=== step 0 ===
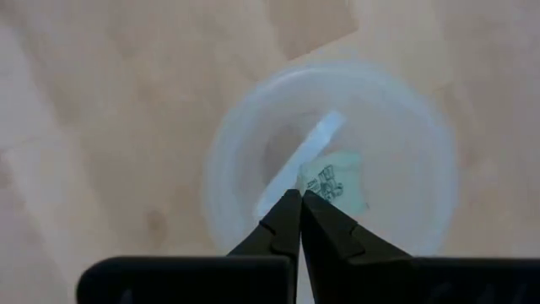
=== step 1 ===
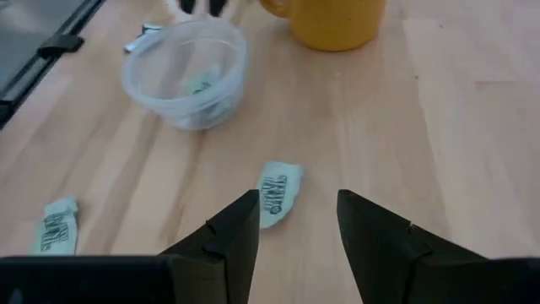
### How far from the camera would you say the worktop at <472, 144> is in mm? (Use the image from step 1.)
206

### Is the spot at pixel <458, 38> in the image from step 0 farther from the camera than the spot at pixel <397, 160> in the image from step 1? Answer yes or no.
No

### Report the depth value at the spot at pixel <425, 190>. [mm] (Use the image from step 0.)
174

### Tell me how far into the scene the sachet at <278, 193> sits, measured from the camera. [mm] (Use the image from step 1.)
202

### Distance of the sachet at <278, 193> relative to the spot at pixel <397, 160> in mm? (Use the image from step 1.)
95

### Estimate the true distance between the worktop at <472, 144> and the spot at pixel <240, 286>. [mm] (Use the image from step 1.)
213

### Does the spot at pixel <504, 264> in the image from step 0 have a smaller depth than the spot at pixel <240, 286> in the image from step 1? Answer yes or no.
Yes

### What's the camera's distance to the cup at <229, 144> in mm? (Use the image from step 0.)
173

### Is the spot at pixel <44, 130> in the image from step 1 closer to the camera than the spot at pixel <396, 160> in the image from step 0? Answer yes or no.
No

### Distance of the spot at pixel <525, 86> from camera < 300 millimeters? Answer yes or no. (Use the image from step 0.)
Yes

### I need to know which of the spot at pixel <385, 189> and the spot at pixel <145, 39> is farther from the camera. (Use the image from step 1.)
spot at pixel <145, 39>

